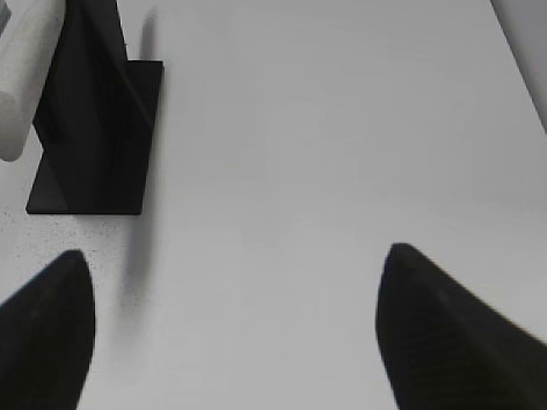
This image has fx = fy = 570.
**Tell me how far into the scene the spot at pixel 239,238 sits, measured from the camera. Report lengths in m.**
approx. 0.382 meters

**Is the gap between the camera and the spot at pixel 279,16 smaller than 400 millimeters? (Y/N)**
N

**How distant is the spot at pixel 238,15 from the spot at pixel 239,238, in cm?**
approx. 24.1 centimeters

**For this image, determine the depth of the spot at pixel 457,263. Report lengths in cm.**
approx. 37.7 centimeters

